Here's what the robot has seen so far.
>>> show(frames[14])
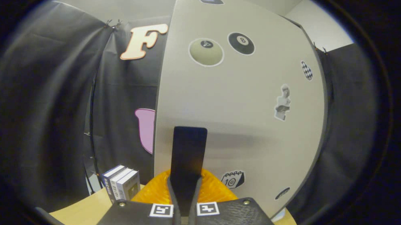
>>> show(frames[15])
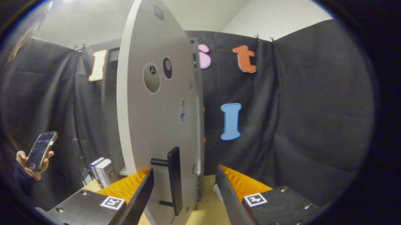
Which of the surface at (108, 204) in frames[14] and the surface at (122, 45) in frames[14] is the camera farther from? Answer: surface at (122, 45) in frames[14]
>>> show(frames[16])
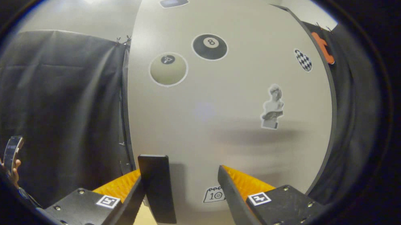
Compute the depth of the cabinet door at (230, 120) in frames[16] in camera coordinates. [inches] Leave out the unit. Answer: 5.4
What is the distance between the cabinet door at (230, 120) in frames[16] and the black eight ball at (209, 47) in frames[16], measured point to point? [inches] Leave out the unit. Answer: 3.7
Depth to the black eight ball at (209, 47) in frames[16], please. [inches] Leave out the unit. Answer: 5.1
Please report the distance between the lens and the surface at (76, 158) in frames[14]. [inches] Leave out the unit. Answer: 18.1
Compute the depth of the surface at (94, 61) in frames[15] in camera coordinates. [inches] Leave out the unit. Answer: 28.7
